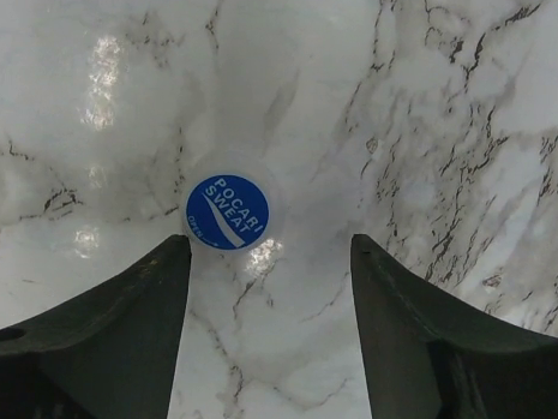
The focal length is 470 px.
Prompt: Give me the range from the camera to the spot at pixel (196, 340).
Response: 17.7 cm

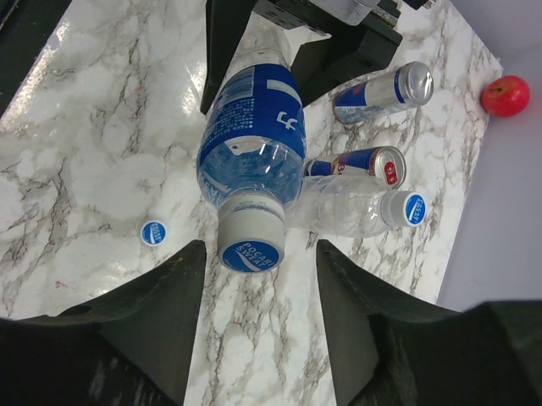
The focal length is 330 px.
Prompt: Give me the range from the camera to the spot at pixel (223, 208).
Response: 14.9 cm

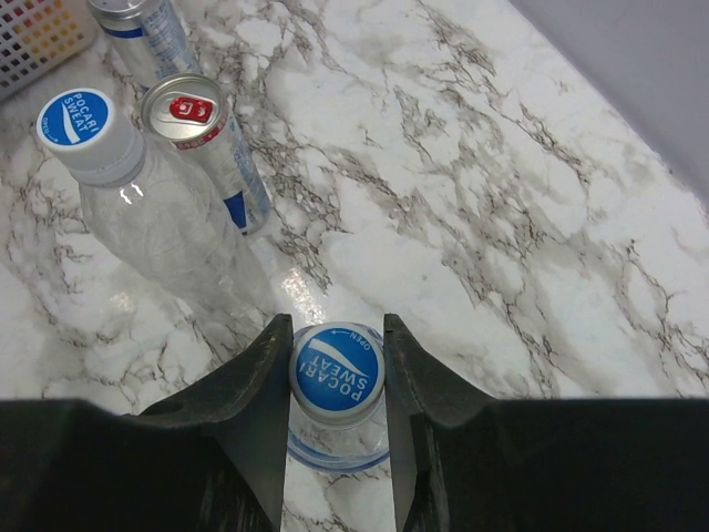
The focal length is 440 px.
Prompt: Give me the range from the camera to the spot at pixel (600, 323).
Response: 34.4 cm

